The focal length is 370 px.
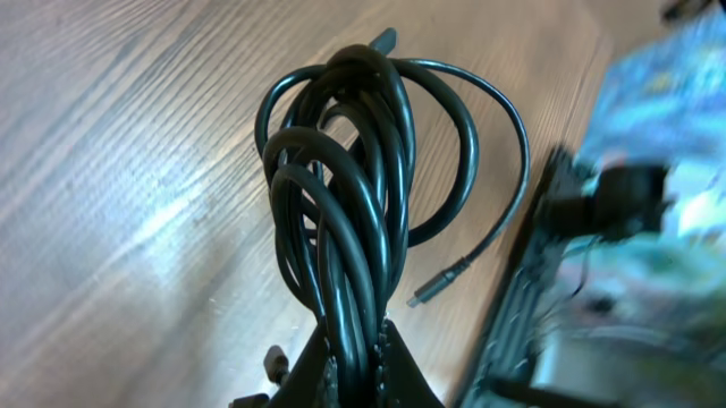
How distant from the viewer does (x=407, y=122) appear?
0.323ft

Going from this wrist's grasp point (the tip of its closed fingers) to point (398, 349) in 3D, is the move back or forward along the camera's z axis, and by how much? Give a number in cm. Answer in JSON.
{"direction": "back", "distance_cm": 2.1}

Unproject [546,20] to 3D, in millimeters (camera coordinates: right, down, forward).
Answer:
(343, -347, 690)

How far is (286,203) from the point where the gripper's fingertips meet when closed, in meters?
0.040

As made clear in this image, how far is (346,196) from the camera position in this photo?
87 millimetres

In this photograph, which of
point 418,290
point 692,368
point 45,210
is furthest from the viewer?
point 692,368

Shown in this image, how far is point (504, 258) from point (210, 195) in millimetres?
384

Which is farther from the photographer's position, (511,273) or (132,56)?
(511,273)

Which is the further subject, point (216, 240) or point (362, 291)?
point (216, 240)

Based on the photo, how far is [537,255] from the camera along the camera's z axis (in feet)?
1.639

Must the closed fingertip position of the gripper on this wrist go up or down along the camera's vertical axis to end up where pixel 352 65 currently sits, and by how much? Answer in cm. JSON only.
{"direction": "up", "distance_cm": 7.4}

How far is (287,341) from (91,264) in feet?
0.567

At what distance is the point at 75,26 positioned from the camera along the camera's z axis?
0.310 meters

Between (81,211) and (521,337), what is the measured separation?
0.487m

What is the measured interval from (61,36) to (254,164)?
0.607ft

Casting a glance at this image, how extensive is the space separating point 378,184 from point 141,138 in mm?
303

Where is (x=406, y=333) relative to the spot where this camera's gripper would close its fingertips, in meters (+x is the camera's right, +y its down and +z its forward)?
(0.048, 0.110, 0.313)

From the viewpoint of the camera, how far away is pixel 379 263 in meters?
0.087

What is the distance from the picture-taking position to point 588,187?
0.604m

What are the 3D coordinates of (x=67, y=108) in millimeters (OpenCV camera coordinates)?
(-240, -78, 296)

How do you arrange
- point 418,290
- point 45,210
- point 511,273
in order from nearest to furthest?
point 45,210 → point 418,290 → point 511,273

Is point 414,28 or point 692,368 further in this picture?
point 692,368

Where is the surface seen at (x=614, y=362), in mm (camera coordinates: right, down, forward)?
(1072, 676, 1565)

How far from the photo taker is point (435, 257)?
0.448 m

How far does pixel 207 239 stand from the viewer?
0.328 metres

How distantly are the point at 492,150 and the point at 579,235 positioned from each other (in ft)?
0.536

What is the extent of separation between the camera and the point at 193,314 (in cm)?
31.0
